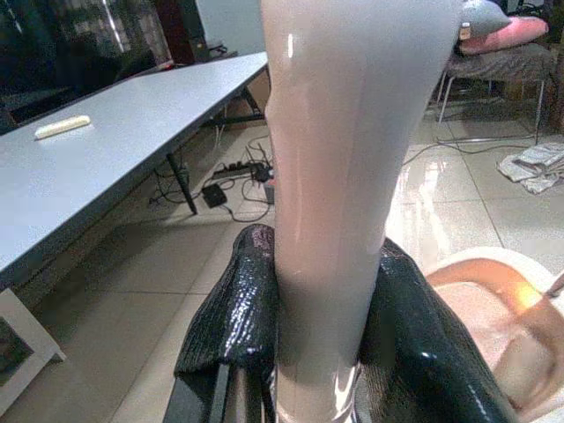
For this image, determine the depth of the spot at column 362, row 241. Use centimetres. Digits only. 6.1
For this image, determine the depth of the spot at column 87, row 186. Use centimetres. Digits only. 51.1
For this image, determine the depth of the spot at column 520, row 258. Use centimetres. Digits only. 53.4
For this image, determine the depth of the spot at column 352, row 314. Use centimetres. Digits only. 7.1
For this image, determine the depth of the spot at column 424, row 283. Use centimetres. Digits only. 7.3
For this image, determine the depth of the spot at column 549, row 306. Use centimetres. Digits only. 48.8
